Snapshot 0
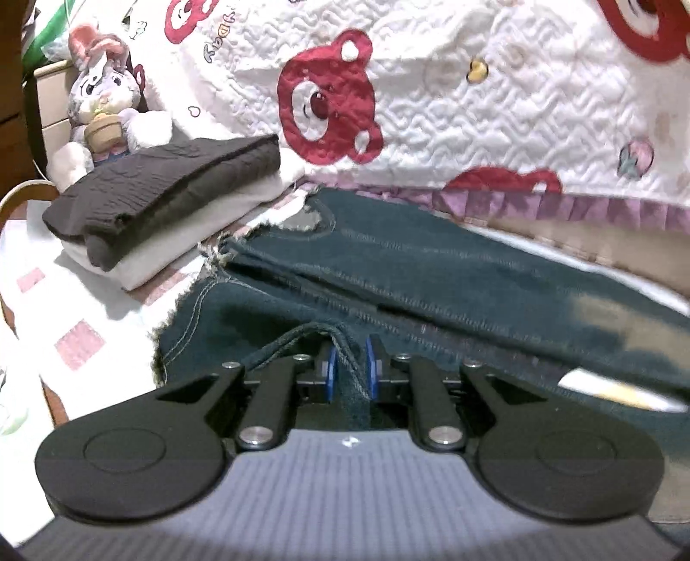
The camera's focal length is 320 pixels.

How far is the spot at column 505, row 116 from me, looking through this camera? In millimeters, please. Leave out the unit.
394
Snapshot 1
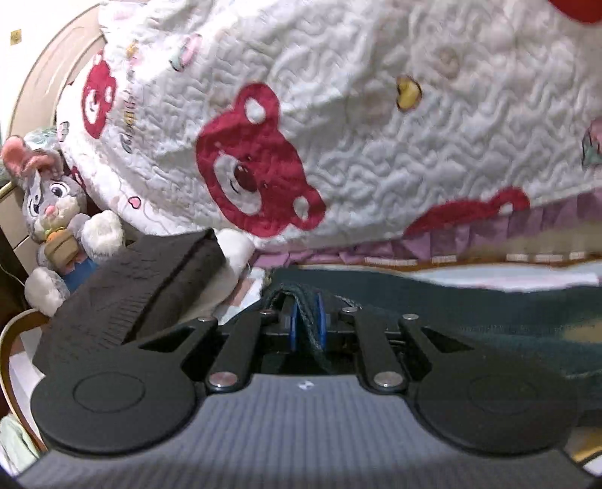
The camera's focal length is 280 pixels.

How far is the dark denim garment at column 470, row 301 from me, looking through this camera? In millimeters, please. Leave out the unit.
291
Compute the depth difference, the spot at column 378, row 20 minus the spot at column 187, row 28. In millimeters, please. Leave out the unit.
-104
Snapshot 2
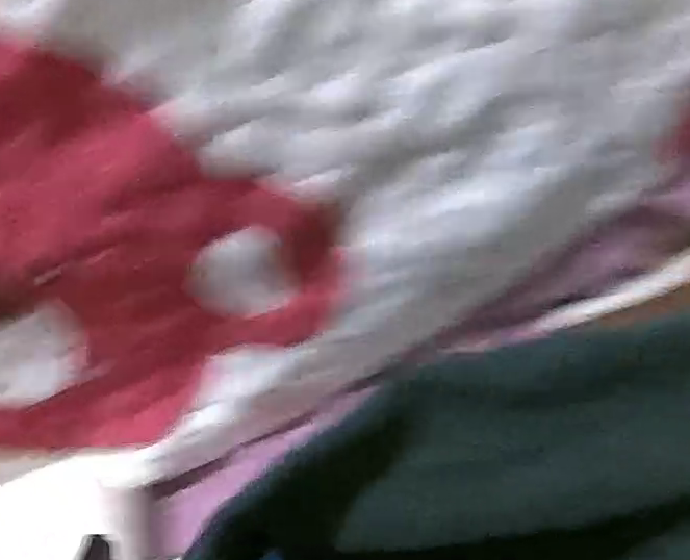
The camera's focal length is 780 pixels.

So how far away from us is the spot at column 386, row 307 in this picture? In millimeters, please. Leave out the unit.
286
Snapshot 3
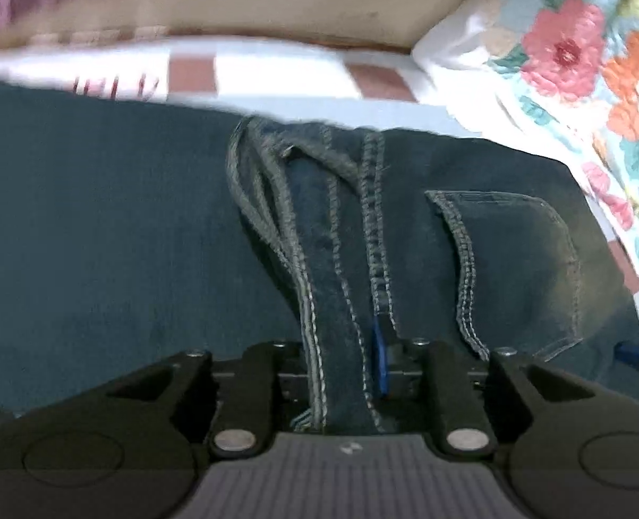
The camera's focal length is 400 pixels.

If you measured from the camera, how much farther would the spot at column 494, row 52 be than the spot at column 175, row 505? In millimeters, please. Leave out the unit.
373
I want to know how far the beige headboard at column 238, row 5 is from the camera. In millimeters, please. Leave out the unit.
340
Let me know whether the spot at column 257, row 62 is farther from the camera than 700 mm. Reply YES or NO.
NO
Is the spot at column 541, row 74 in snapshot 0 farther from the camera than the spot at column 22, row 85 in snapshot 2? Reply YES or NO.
YES
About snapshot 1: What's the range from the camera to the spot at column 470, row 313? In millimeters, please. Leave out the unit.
276
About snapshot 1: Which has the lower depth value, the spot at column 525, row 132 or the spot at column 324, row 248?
spot at column 525, row 132
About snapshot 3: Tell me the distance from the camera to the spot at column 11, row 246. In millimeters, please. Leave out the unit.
160
